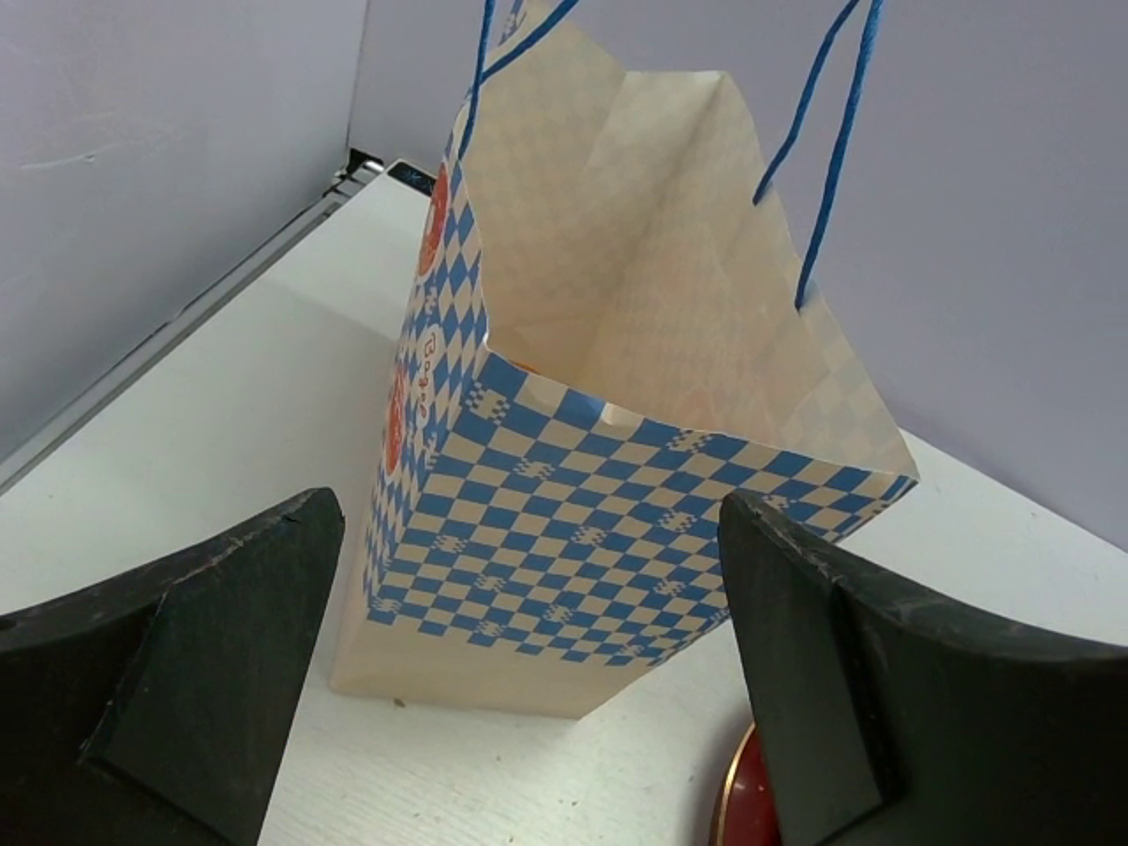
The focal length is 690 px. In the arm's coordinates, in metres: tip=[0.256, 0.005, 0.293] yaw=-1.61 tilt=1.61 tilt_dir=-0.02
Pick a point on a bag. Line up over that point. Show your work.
Bag: at (612, 365)
Spot straight below the gripper: (331, 806)
Gap right in the image ≈ 0.120 m
Gap up in the image ≈ 0.267 m
Image right, in the arm's axes = (cos(yaw), sin(yaw)) = (cos(-1.61), sin(-1.61)) = (-0.039, -0.999)
Image up, in the arm's axes = (-sin(yaw), cos(yaw)) = (0.999, -0.039)
Move = gap right × image right + gap up × image up = 0.120 × (-0.039, -0.999) + 0.267 × (0.999, -0.039) = (0.262, -0.130) m
Target = tip + move = (0.256, 0.005) + (0.262, -0.130) = (0.518, -0.125) m
Length of the move = √(0.262² + (-0.130)²) = 0.292 m
Lined up already (within 0.02 m)? 0.292 ≥ 0.02, so no
